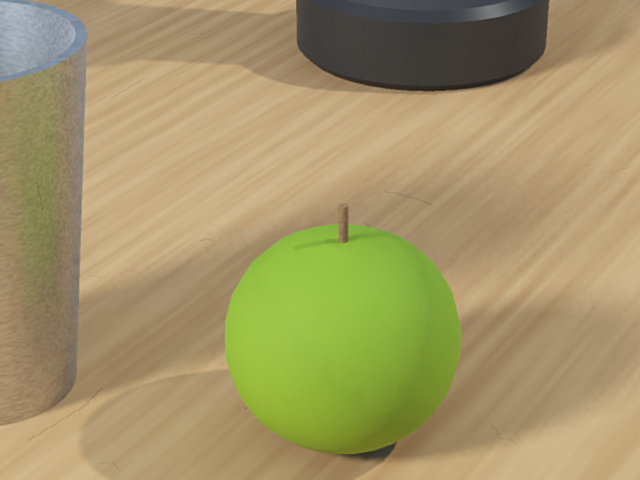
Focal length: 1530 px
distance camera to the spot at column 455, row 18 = 61.8cm
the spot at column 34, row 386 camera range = 41.7cm
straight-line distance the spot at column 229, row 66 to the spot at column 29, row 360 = 27.4cm
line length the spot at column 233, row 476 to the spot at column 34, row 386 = 6.2cm
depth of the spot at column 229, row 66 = 66.0cm
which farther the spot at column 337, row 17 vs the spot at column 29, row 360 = the spot at column 337, row 17
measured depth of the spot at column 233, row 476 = 39.7cm
